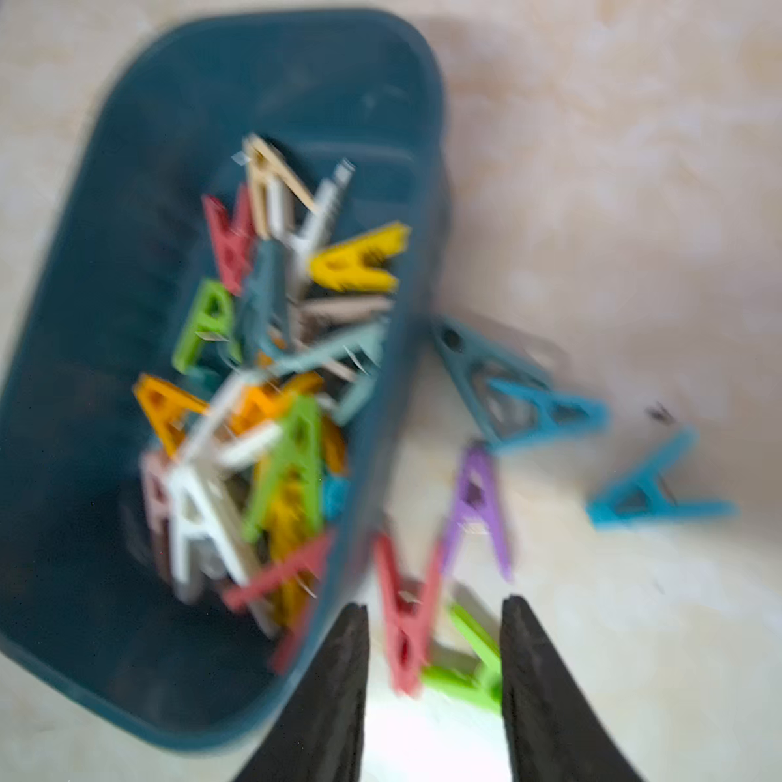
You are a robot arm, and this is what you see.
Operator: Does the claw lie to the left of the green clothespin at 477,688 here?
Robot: yep
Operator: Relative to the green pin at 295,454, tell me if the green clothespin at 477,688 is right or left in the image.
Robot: right
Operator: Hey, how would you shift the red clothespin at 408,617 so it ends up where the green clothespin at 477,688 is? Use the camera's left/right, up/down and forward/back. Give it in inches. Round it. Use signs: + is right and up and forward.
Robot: [+1, -1, +0]
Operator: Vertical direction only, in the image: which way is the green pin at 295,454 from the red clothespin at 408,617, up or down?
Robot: up
